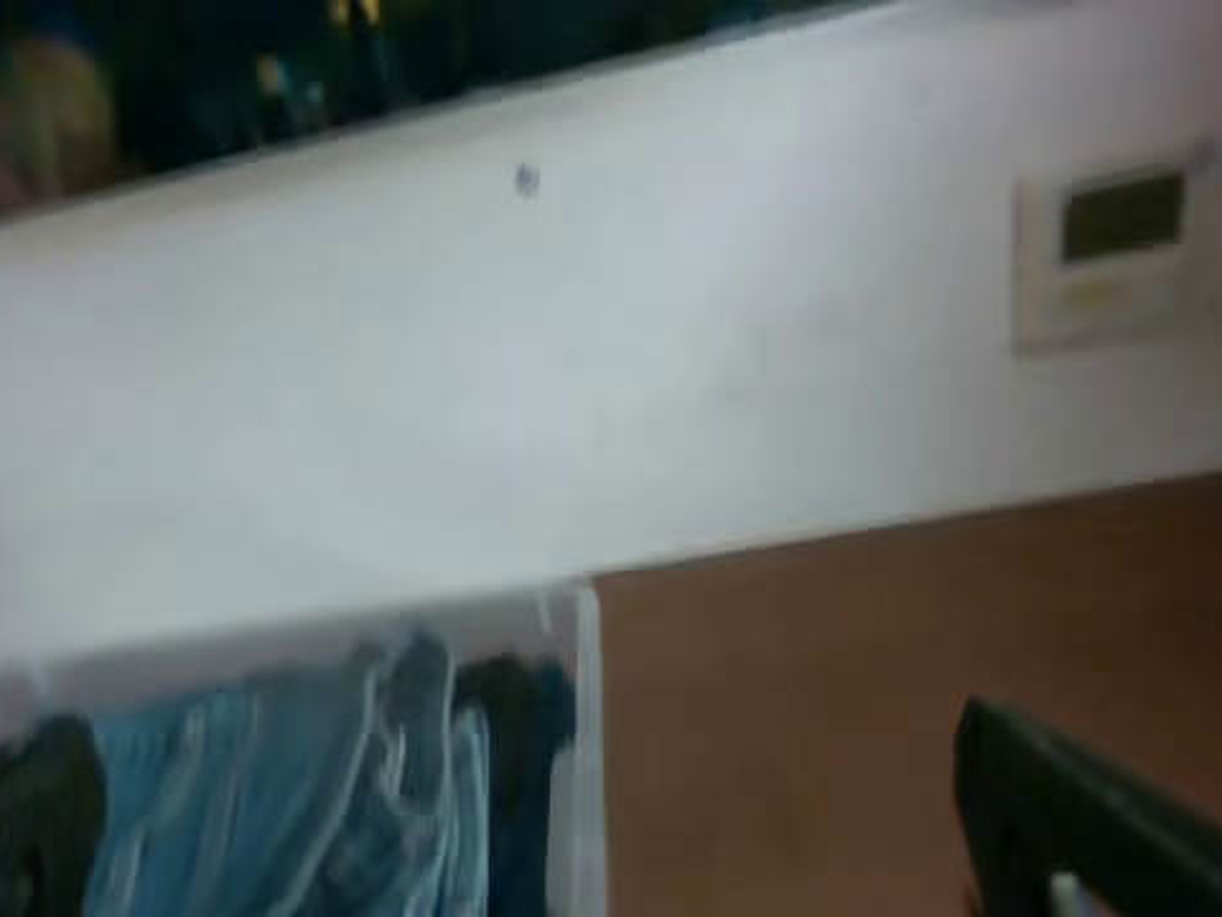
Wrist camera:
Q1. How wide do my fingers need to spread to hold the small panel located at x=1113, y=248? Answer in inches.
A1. 2.0

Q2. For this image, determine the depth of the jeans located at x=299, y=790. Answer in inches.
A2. 14.1

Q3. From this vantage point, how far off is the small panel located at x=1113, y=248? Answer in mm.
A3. 591

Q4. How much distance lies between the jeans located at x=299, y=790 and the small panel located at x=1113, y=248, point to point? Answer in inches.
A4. 25.7

